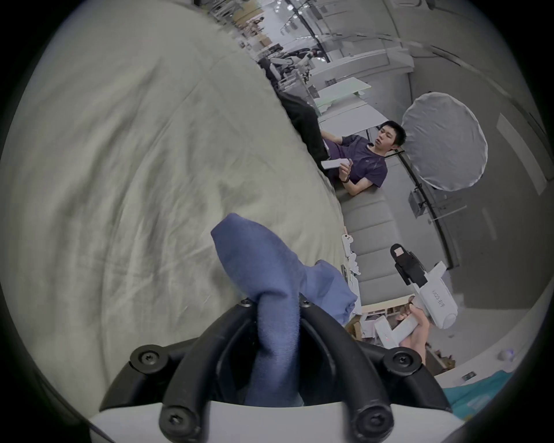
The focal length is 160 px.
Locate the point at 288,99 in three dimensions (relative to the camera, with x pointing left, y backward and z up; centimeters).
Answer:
(-5.2, -66.4, 60.3)

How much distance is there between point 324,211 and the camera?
64.8cm

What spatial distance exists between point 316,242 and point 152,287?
1.344 ft

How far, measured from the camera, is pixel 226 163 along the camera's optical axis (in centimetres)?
24.2

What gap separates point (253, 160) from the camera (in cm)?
30.9

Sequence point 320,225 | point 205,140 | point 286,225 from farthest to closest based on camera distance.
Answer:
point 320,225 → point 286,225 → point 205,140

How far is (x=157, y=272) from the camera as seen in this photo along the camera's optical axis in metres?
0.12

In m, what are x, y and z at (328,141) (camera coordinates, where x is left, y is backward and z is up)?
(-0.356, -1.030, 0.565)

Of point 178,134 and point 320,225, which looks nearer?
point 178,134

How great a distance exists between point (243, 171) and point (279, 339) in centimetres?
25.9

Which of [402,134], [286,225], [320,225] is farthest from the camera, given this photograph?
[402,134]

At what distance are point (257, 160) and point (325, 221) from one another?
38.5 centimetres

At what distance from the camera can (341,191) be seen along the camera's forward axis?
1171 mm

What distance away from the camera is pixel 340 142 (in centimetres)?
108.6

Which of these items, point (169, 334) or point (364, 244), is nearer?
point (169, 334)

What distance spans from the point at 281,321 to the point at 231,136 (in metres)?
0.30

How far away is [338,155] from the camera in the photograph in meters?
1.00

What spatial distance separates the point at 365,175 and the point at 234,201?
3.492ft

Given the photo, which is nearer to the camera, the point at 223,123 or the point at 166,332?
the point at 166,332

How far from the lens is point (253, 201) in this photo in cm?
27.0

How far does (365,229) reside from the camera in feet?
3.30

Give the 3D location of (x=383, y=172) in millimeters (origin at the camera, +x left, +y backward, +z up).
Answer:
(-740, -967, 351)

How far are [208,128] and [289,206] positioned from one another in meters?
0.24
